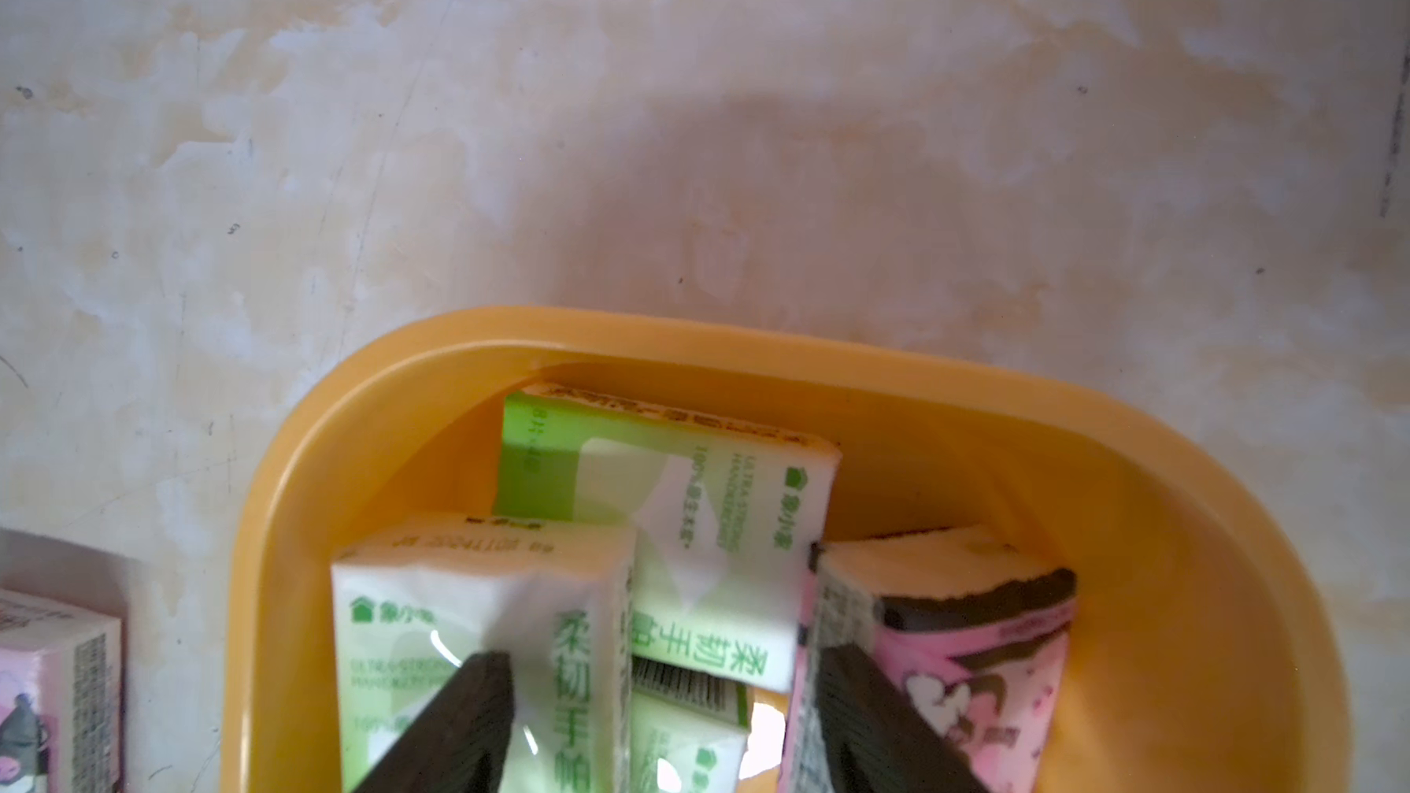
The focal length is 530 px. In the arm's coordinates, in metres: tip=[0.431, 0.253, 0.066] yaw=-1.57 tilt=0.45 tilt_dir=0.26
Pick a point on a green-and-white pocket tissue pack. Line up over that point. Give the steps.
Green-and-white pocket tissue pack: pixel (719, 488)
Where the gripper would land: (668, 654)
Gap right in the picture ≈ 0.010 m
Gap up in the picture ≈ 0.032 m
Picture right, in the arm's axes = (cos(yaw), sin(yaw)) = (cos(-1.57), sin(-1.57)) = (0.001, -1.000)
Picture up, in the arm's axes = (-sin(yaw), cos(yaw)) = (1.000, 0.001)
Move = gap right × picture right + gap up × picture up = 0.010 × (0.001, -1.000) + 0.032 × (1.000, 0.001) = (0.032, -0.010) m
Goal = tip + move = (0.431, 0.253) + (0.032, -0.010) = (0.463, 0.243) m
Distance to move = √(0.032² + (-0.010)²) = 0.034 m
Lined up before the move (within 0.02 m)? 0.034 ≥ 0.02, so no
